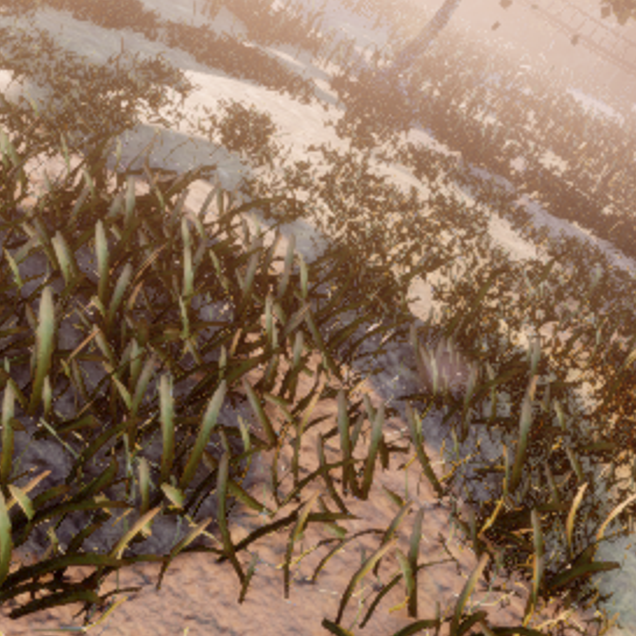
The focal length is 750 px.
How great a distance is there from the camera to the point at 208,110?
43.6ft

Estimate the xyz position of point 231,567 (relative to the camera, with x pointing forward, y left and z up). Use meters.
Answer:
(5.10, 0.47, -1.46)

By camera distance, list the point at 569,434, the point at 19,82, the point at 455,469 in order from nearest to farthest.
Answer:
the point at 455,469, the point at 569,434, the point at 19,82

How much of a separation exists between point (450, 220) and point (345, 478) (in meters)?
8.89

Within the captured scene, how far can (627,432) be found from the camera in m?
8.79

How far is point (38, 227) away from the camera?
6.81m

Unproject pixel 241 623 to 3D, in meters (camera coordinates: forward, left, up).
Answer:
(4.79, 0.38, -1.67)

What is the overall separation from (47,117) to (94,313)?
12.6 feet

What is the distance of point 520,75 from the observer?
44.0m

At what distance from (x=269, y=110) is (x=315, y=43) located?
775 centimetres

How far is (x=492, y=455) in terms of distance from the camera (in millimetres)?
7505

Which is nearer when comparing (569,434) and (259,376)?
(259,376)

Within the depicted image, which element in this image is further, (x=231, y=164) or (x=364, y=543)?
(x=231, y=164)

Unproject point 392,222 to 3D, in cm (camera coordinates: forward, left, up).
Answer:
(1259, -131, 168)

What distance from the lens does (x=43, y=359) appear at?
5.24m

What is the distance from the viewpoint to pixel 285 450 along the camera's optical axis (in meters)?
6.28

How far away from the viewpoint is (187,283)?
22.0ft

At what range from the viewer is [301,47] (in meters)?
19.3

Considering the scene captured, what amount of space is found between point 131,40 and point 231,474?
11354 millimetres

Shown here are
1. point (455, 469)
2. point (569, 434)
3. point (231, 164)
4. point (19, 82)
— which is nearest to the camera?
point (455, 469)

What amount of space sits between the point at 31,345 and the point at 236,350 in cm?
159

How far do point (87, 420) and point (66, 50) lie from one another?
871 cm

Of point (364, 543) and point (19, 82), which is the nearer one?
point (364, 543)
